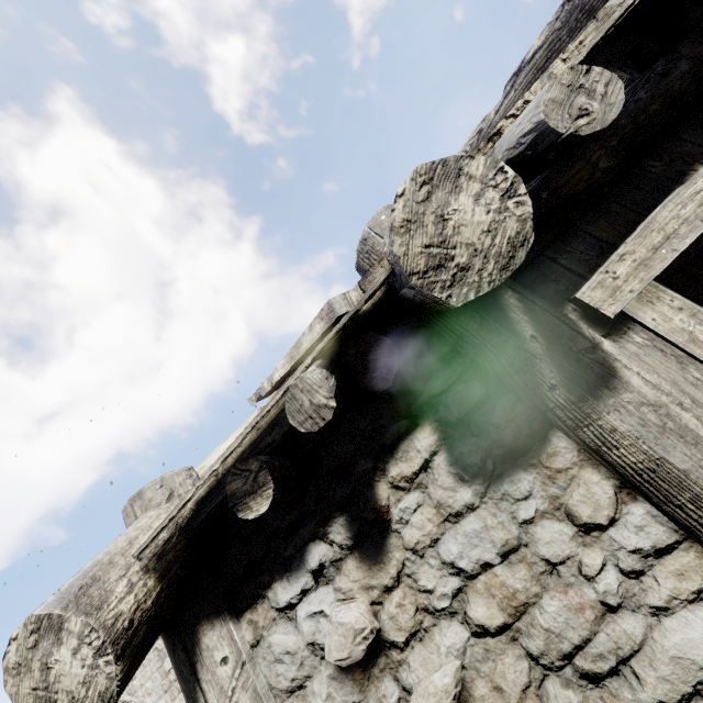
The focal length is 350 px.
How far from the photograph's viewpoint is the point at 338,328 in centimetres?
168

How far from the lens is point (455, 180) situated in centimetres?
137

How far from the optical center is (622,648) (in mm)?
1460

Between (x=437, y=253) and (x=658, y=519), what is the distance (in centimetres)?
149

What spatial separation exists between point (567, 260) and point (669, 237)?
455mm

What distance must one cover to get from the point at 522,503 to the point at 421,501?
499mm

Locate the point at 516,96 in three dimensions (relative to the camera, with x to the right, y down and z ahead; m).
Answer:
(1.49, -2.31, 3.17)

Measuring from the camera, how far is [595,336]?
1724 millimetres

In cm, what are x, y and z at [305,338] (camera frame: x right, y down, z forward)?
(-27, -8, 209)

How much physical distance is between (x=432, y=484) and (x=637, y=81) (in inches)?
105

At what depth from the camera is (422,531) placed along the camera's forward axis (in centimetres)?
187

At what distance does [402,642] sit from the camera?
1.77m

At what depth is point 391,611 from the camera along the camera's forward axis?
1824 mm

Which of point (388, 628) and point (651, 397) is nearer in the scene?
point (651, 397)

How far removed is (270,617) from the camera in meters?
2.03

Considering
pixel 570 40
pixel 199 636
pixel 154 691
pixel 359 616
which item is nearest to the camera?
pixel 359 616

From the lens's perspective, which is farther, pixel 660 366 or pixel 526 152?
pixel 660 366

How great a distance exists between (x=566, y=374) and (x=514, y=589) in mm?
1042

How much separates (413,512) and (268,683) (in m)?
1.24

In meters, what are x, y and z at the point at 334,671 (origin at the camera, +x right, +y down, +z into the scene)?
(-0.09, 1.68, 1.84)

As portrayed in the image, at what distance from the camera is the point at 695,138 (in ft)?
6.53

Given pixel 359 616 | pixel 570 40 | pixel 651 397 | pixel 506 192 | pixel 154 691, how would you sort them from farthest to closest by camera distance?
1. pixel 154 691
2. pixel 570 40
3. pixel 359 616
4. pixel 651 397
5. pixel 506 192

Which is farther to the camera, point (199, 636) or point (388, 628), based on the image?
point (199, 636)
